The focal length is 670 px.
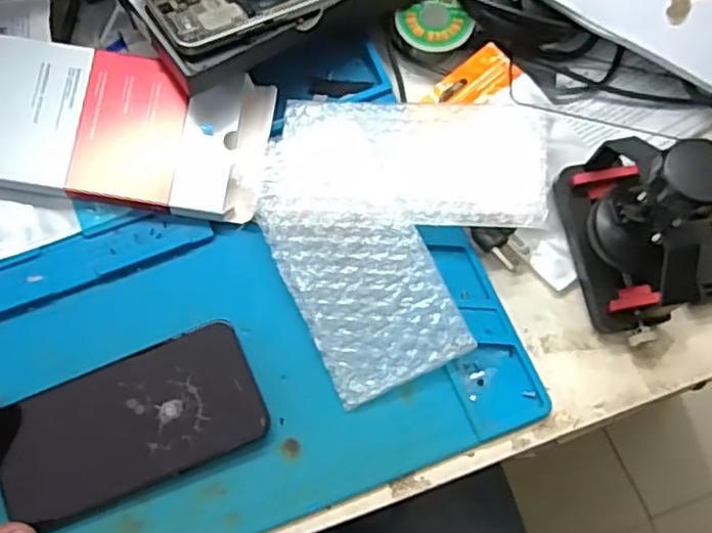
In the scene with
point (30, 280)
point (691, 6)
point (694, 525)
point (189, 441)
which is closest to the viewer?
point (189, 441)

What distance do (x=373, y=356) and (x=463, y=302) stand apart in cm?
7.2

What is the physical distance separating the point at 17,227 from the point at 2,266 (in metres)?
0.028

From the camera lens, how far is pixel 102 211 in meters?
0.436

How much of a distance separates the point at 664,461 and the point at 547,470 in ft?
0.689

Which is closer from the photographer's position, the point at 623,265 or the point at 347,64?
the point at 623,265

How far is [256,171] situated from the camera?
0.437m

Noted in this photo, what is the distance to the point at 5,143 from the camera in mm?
427

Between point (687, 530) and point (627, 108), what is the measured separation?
0.957 metres

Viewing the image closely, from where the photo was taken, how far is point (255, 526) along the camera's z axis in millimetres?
380

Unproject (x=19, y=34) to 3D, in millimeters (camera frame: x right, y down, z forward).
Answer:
(-235, -162, 464)

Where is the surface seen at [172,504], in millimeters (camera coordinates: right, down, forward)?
(-109, 142, 380)

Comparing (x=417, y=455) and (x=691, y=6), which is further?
(x=691, y=6)

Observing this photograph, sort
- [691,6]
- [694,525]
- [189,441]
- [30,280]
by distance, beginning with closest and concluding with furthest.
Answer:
[189,441] < [30,280] < [691,6] < [694,525]

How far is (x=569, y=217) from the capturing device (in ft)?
1.459

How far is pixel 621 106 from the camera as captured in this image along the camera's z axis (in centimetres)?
49.4

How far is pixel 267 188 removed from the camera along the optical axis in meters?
0.430

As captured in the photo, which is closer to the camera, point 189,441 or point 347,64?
point 189,441

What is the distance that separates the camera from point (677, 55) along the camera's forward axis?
47.1cm

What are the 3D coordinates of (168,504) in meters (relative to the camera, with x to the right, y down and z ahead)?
(-0.112, 0.142, 0.380)

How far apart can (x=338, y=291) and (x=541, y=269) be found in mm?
143

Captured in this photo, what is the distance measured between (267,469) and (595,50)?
372 mm

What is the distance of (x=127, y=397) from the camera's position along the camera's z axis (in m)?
0.389
